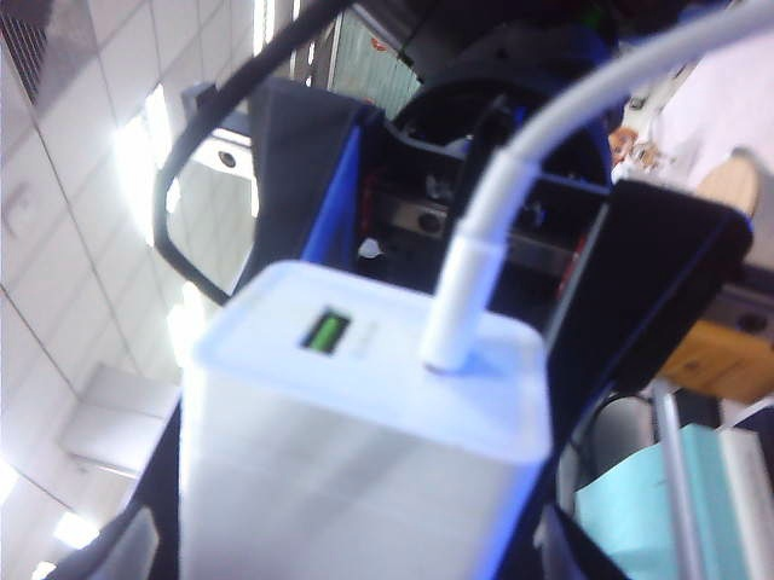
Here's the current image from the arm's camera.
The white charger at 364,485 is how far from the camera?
6.4 cm

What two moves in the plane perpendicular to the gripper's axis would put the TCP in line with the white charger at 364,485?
right: 0.6 cm, then up: 2.8 cm

